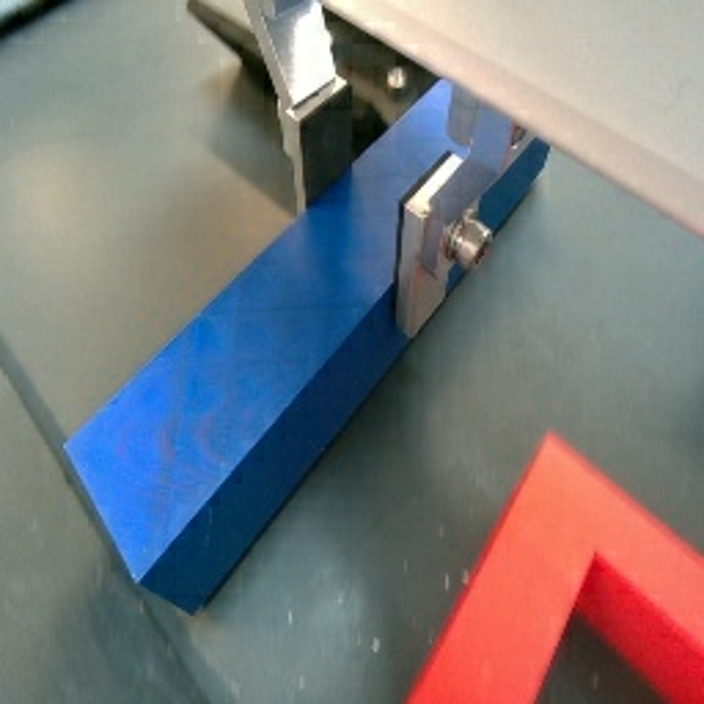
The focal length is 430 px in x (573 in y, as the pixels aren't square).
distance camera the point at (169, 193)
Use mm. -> around 212 millimetres
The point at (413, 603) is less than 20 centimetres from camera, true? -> yes
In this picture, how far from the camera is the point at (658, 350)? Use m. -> around 0.162 metres
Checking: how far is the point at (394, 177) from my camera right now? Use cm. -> around 16.2 centimetres
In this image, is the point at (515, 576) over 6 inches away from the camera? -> no
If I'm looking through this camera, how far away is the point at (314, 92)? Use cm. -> around 14.1 centimetres
